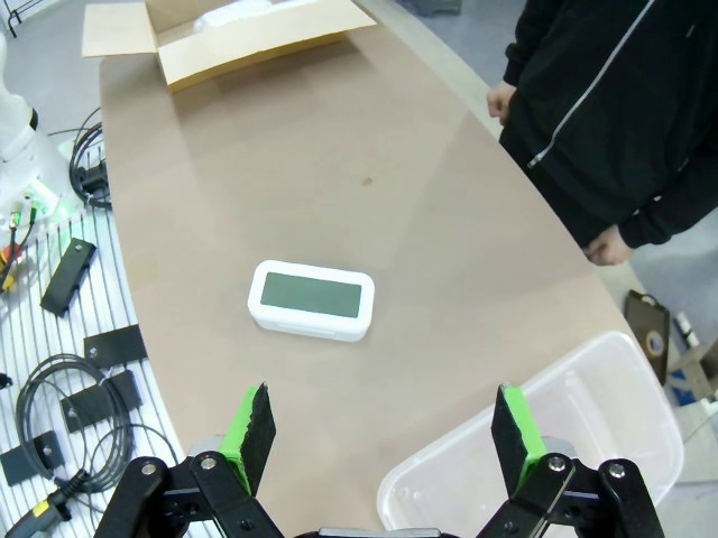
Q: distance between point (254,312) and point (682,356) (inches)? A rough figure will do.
73
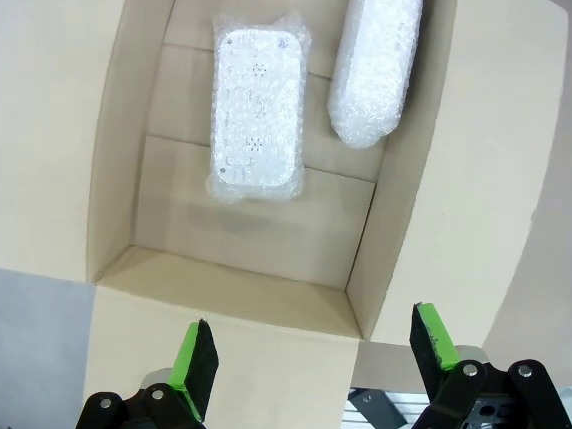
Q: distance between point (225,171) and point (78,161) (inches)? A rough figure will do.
5
